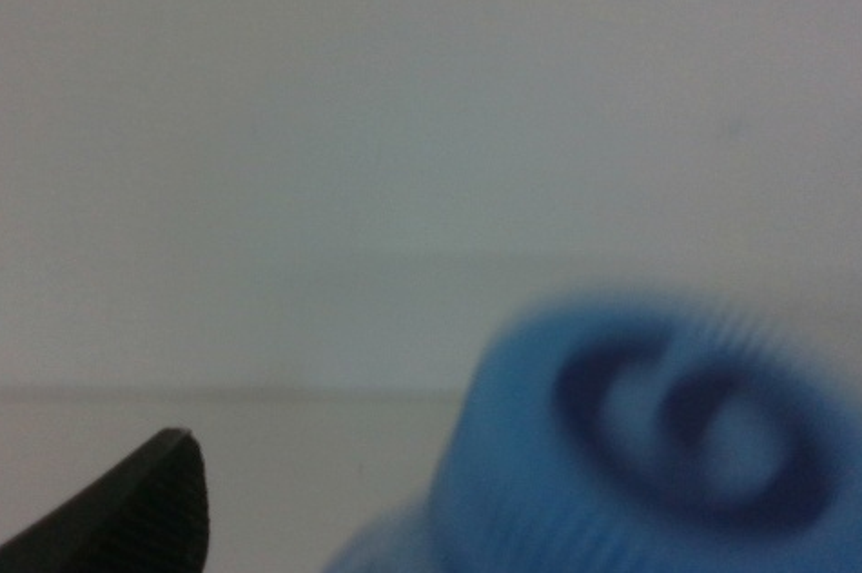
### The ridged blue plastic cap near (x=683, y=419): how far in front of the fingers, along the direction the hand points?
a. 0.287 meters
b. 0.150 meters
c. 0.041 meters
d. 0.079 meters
b.

